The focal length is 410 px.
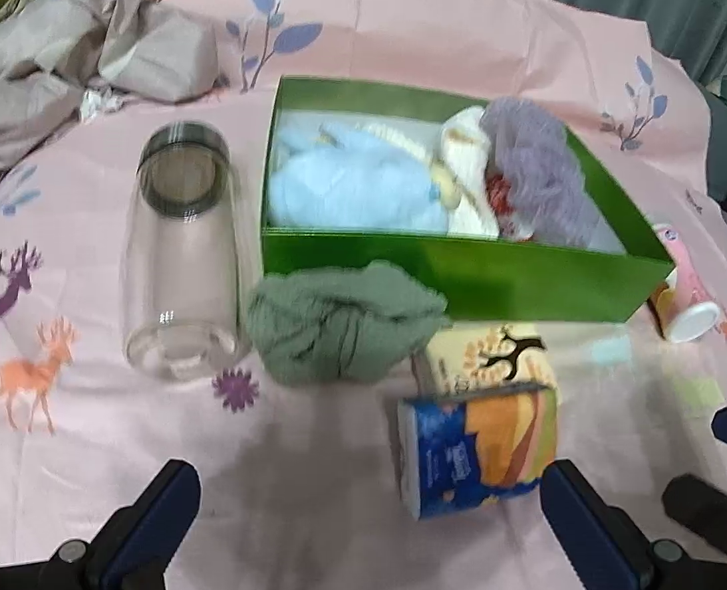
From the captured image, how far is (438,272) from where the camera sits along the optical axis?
8.11 inches

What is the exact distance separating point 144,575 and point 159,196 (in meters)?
0.254

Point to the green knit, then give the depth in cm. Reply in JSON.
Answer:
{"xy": [340, 331], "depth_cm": 19.7}

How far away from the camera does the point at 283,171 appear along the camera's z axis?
8.29 inches

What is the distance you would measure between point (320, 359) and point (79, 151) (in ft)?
1.067

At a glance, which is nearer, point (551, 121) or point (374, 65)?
point (551, 121)

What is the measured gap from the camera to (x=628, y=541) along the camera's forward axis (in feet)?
0.194

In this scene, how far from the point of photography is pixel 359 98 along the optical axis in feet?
1.048

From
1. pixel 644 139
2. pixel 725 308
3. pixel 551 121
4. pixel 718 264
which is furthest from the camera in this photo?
pixel 644 139

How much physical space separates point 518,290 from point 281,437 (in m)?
0.154

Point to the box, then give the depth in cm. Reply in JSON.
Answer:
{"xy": [459, 285], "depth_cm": 21.6}

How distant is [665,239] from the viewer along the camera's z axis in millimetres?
279

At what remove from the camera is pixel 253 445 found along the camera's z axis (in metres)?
0.178

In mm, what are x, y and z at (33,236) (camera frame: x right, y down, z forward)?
(-248, -55, 232)

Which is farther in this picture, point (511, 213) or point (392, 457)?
point (511, 213)

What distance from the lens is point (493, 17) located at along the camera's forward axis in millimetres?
456

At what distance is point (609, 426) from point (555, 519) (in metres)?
0.165

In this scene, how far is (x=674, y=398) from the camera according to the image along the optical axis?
23.5cm

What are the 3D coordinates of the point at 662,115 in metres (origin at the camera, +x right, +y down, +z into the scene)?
(0.511, -0.337, 0.520)
